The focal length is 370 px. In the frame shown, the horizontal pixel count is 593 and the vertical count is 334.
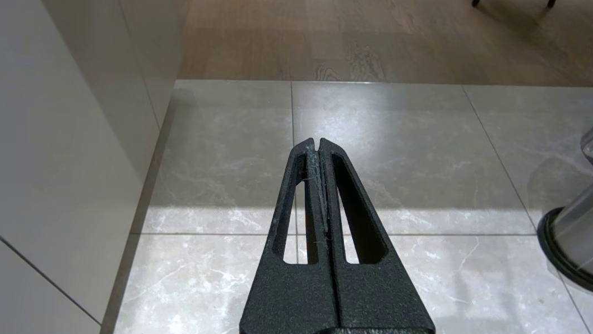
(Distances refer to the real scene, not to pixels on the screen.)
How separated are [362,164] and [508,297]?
0.465m

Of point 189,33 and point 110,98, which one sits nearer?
point 110,98

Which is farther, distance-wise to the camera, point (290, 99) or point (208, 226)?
point (290, 99)

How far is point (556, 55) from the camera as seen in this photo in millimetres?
1518

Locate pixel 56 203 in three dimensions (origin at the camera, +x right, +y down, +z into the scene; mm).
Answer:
(-331, 50, 492)

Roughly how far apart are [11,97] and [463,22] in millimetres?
1749

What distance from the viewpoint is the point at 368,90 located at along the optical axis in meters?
1.284

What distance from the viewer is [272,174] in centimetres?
100.1

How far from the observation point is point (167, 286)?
2.558 feet

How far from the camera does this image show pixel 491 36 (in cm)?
159.1

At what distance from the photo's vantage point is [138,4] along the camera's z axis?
0.770m

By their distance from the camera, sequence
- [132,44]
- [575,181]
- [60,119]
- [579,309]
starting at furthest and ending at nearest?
1. [575,181]
2. [579,309]
3. [132,44]
4. [60,119]

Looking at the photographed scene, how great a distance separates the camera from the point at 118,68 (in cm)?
67.9

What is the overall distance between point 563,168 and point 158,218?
1.141 metres

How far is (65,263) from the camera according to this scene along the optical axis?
519mm

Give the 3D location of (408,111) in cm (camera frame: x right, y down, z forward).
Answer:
(36.4, -18.2, 122.0)

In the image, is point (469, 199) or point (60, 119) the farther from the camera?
point (469, 199)

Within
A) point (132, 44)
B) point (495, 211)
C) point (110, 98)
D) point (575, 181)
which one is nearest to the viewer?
point (110, 98)

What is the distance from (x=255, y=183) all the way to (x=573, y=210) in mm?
758

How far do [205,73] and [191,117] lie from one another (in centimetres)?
24.0

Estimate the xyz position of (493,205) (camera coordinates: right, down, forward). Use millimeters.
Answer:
(518, 101, 982)

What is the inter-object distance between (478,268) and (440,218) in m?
0.144

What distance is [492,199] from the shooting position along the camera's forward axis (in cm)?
99.3
